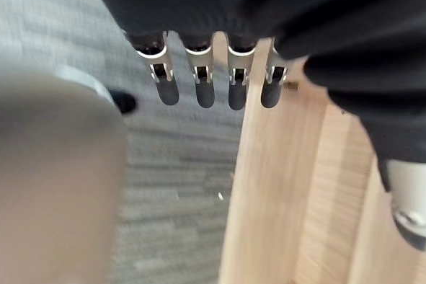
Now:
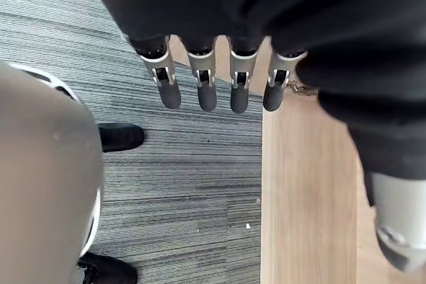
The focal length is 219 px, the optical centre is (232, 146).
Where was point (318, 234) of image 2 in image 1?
[277, 207]
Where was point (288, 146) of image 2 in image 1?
[265, 132]
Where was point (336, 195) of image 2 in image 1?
[297, 177]
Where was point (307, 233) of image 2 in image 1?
[268, 206]
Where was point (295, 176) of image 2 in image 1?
[266, 158]
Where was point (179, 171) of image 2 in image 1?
[166, 142]
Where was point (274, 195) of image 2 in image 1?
[246, 172]
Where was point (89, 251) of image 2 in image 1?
hidden
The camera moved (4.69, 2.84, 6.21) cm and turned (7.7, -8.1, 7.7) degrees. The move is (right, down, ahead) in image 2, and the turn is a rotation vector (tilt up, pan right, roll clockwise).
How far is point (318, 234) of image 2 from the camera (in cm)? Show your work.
Match in image 1: (277, 207)
Lens distortion: small
Corrected for the turn = (277, 207) rotated by (-7.7, 8.1, -7.7) degrees = (324, 234)
Parallax in x = 324 - 318 = 6 px, too small to triangulate
Depth by eye: about 71.3 cm
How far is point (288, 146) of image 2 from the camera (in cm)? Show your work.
Match in image 1: (265, 132)
Lens distortion: small
Corrected for the turn = (265, 132) rotated by (-7.7, 8.1, -7.7) degrees = (297, 155)
Parallax in x = 297 - 288 = 9 px, too small to triangulate
Depth by eye: about 67.7 cm
